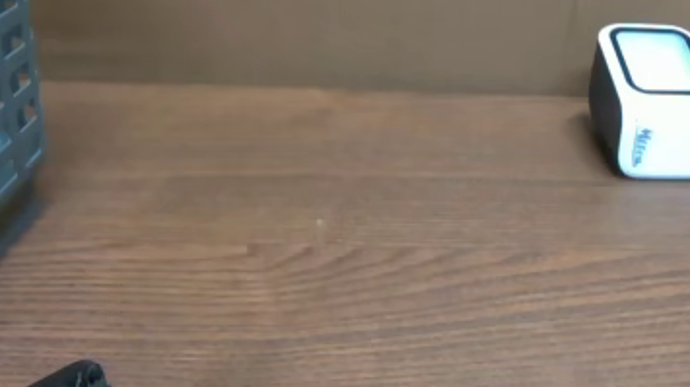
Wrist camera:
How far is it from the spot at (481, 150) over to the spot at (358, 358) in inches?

It comes to 9.6 inches.

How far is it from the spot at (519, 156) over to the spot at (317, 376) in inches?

It comes to 10.7 inches.

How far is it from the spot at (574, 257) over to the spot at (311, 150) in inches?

It comes to 8.9 inches.

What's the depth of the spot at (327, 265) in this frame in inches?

That's 15.5 inches.

